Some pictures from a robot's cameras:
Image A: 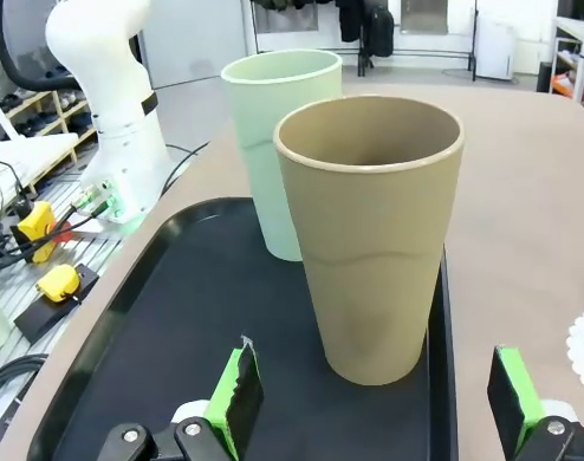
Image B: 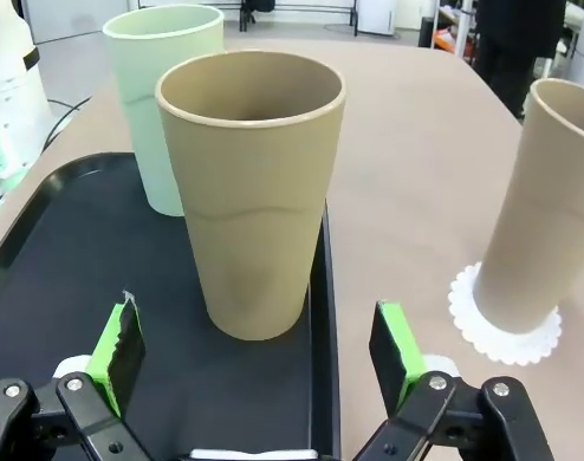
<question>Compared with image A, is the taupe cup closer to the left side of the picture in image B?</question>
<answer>yes</answer>
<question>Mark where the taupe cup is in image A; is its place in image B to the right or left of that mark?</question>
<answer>left</answer>
